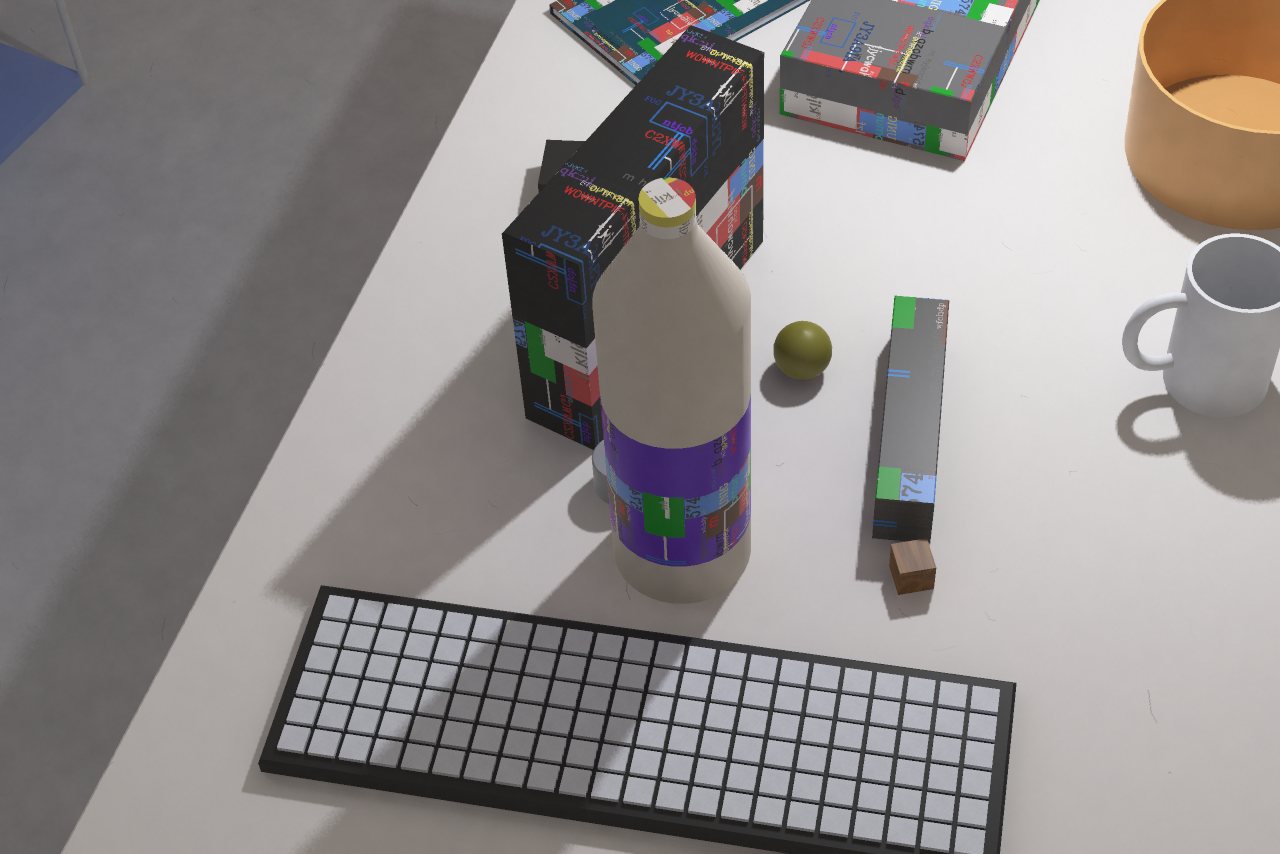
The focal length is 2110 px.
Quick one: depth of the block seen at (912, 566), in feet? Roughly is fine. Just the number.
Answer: 4
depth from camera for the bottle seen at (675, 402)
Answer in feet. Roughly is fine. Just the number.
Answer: 4
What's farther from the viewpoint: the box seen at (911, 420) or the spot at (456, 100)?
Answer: spot at (456, 100)
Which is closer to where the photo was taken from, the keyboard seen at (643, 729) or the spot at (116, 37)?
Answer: keyboard seen at (643, 729)
